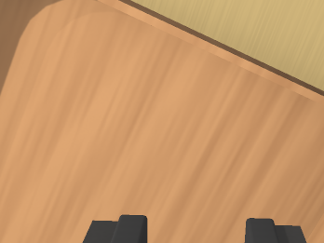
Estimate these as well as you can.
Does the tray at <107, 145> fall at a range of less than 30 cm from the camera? Yes
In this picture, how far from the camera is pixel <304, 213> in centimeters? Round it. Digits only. 19
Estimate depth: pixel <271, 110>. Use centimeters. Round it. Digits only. 18
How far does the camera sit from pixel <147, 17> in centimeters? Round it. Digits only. 16
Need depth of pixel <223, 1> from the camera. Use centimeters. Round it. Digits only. 17
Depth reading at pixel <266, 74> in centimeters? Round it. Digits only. 16
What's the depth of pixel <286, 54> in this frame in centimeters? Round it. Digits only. 17
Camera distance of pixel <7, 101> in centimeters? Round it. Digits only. 18
